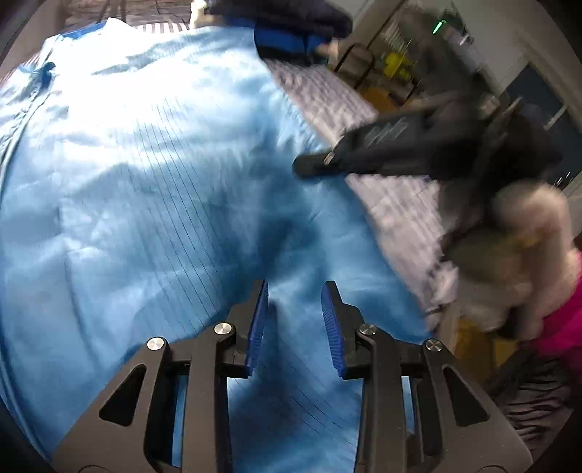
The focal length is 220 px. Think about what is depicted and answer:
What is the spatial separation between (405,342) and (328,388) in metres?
0.072

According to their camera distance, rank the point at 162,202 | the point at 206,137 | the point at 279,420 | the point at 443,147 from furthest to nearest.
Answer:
the point at 206,137 → the point at 162,202 → the point at 279,420 → the point at 443,147

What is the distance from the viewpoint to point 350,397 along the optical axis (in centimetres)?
11.4

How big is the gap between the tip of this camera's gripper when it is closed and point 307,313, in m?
0.022

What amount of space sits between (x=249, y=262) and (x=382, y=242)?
0.465 feet

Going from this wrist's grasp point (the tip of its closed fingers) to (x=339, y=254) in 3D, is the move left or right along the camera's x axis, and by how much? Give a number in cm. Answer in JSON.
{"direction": "right", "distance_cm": 3.7}

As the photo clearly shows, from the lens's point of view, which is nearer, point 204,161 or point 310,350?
point 310,350

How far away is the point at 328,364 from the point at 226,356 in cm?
8.0

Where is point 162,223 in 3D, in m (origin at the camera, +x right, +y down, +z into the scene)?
(-0.086, -0.006, 0.133)

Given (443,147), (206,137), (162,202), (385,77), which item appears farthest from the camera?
(385,77)

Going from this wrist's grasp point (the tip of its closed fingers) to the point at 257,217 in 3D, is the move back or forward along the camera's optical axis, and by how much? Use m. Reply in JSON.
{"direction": "forward", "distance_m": 0.032}

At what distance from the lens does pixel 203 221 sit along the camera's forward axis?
0.474ft

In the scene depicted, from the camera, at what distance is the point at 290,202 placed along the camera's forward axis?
0.587 ft

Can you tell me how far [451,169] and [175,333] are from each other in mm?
164

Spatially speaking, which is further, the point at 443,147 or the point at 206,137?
the point at 206,137

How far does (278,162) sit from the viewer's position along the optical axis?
19.1 cm

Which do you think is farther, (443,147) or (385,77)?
(385,77)

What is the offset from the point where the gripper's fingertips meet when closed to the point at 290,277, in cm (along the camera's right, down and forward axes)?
(0.0, -0.3, 2.2)

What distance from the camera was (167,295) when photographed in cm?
11.5

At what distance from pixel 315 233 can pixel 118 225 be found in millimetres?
146

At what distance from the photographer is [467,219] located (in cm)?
8.7

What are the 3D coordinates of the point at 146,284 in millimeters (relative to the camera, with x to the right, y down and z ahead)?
(-86, 32, 112)

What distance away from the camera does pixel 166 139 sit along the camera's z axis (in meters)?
0.162

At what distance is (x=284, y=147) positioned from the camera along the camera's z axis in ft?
0.659

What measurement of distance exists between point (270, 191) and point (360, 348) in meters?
0.135

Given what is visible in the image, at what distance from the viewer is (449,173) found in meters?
0.081

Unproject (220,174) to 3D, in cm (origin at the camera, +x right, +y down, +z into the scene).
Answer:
(-5.4, -4.4, 16.4)
